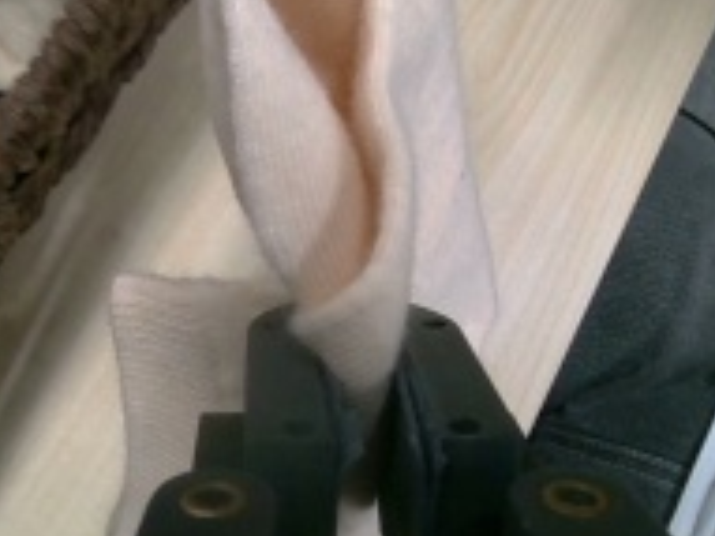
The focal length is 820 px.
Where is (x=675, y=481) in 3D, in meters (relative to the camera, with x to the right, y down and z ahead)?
(0.136, 0.093, 0.362)

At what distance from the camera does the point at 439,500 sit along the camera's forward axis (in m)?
0.080

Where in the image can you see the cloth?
(353, 151)

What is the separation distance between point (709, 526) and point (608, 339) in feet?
0.285

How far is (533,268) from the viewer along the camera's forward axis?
283 mm

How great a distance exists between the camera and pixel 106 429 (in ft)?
0.730

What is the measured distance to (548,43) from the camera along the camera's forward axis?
11.67 inches

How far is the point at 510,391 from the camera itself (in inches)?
10.77

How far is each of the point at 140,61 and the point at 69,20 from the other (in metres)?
0.108

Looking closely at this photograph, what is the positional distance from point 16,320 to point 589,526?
18.6 centimetres

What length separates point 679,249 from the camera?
377 millimetres

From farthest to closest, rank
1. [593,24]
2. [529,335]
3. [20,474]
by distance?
[593,24]
[529,335]
[20,474]

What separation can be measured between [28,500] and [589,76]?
0.233m

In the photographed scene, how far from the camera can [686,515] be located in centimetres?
35.4

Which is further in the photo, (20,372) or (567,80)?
(567,80)

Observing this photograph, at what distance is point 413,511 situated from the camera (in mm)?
82

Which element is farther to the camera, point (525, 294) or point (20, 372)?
point (525, 294)

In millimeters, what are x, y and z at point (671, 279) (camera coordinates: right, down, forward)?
(136, 6, 374)
